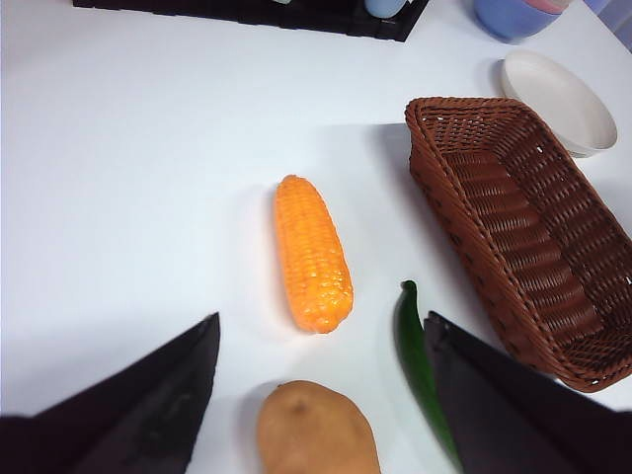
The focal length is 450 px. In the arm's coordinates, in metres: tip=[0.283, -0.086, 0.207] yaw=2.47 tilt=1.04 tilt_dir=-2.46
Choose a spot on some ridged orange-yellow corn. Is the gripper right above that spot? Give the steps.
Ridged orange-yellow corn: at (319, 290)
Going straight down, the gripper lands at: (217, 456)
Error right in the picture ≈ 0.046 m
Error up in the picture ≈ 0.095 m
Picture right, in the arm's axes = (cos(yaw), sin(yaw)) = (cos(2.47), sin(2.47)) = (-0.783, 0.622)
Picture up, in the arm's axes = (-sin(yaw), cos(yaw)) = (-0.622, -0.783)
Move = error right × picture right + error up × picture up = 0.046 × (-0.783, 0.622) + 0.095 × (-0.622, -0.783) = (-0.095, -0.046) m
Target = tip + move = (0.283, -0.086) + (-0.095, -0.046) = (0.188, -0.132) m
Distance to move = √((-0.095)² + (-0.046)²) = 0.106 m
Lined up (within 0.02 m)? 0.106 ≥ 0.02, so no
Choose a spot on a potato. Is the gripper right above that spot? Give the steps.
Potato: at (312, 432)
Going straight down, the gripper lands at: (217, 456)
Error right in the picture ≈ 0.043 m
Error up in the picture ≈ 0.005 m
Picture right, in the arm's axes = (cos(yaw), sin(yaw)) = (cos(2.47), sin(2.47)) = (-0.783, 0.622)
Picture up, in the arm's axes = (-sin(yaw), cos(yaw)) = (-0.622, -0.783)
Move = error right × picture right + error up × picture up = 0.043 × (-0.783, 0.622) + 0.005 × (-0.622, -0.783) = (-0.037, 0.023) m
Target = tip + move = (0.283, -0.086) + (-0.037, 0.023) = (0.246, -0.063) m
Distance to move = √((-0.037)² + 0.023²) = 0.044 m
Lined up (within 0.02 m)? 0.044 ≥ 0.02, so no
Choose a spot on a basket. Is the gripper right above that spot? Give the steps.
Basket: at (545, 252)
Going straight down, the gripper lands at: (217, 456)
Error right in the picture ≈ 0.289 m
Error up in the picture ≈ 0.196 m
Picture right, in the arm's axes = (cos(yaw), sin(yaw)) = (cos(2.47), sin(2.47)) = (-0.783, 0.622)
Picture up, in the arm's axes = (-sin(yaw), cos(yaw)) = (-0.622, -0.783)
Move = error right × picture right + error up × picture up = 0.289 × (-0.783, 0.622) + 0.196 × (-0.622, -0.783) = (-0.348, 0.026) m
Target = tip + move = (0.283, -0.086) + (-0.348, 0.026) = (-0.065, -0.060) m
Distance to move = √((-0.348)² + 0.026²) = 0.349 m
Lined up (within 0.02 m)? 0.349 ≥ 0.02, so no
